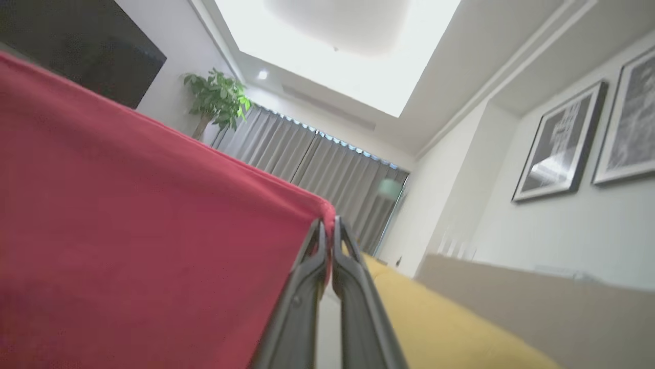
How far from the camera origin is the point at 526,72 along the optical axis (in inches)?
58.26

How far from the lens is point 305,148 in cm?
376.2

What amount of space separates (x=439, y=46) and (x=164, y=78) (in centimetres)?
261.4

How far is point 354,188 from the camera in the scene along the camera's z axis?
144.32 inches

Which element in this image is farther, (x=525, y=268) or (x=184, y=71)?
(x=184, y=71)

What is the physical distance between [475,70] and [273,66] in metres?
2.421

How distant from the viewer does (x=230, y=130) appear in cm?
381.6

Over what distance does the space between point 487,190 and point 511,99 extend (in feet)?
2.132

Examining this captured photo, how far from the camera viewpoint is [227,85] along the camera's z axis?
3033mm

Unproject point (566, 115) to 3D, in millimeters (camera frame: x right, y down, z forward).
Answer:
(1242, -466, 1268)

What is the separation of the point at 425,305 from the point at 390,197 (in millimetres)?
2478

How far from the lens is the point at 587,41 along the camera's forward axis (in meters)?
1.152

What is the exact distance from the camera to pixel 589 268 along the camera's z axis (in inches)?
33.41

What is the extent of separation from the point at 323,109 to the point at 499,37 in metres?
2.449

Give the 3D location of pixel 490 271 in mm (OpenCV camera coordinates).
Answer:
(641, 262, 985)

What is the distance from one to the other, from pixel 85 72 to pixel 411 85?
8.870 ft

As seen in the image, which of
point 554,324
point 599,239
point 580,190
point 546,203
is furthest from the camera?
point 546,203

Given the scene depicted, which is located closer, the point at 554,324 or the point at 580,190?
the point at 554,324

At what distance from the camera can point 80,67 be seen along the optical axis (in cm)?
174.8

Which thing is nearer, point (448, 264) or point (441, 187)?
point (448, 264)

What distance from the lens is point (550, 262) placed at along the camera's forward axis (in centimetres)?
102.0

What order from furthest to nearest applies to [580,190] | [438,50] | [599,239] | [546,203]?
[438,50]
[546,203]
[580,190]
[599,239]

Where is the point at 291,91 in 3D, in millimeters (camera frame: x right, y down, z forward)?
(-524, -1642, 3649)
